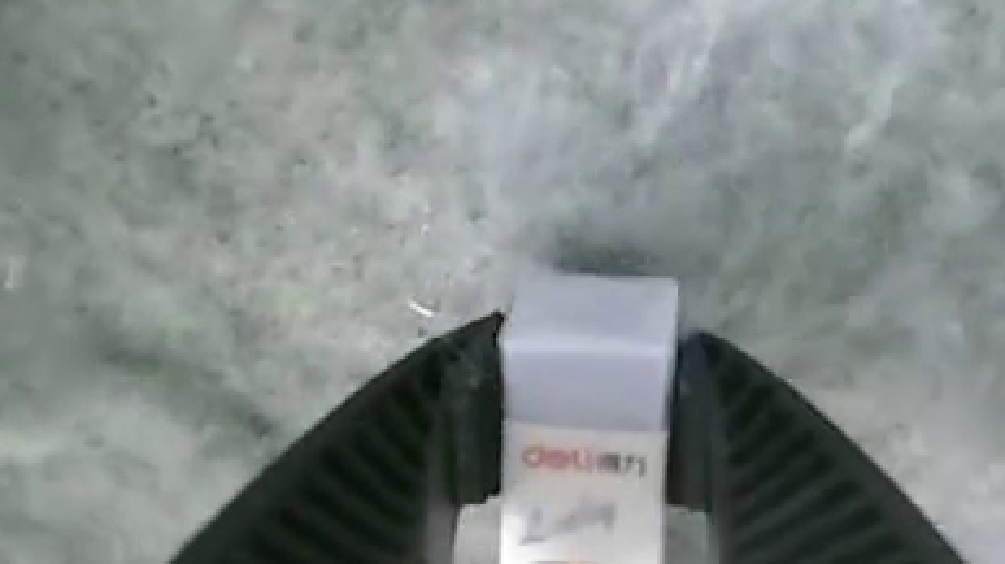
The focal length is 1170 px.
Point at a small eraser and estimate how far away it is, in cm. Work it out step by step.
Pixel: (577, 552)
Opposite edges: (498, 531), (662, 538)
Apparent span = sqrt((662 - 498)^2 + (538 - 531)^2) = 164 px
Physical span: about 1.7 cm
Distance = focal length * physical span / apparent span = 1170 * 1.7 / 164 = 12.1 cm
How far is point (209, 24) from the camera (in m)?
0.125
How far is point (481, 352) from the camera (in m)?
0.122
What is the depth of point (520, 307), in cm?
12.4
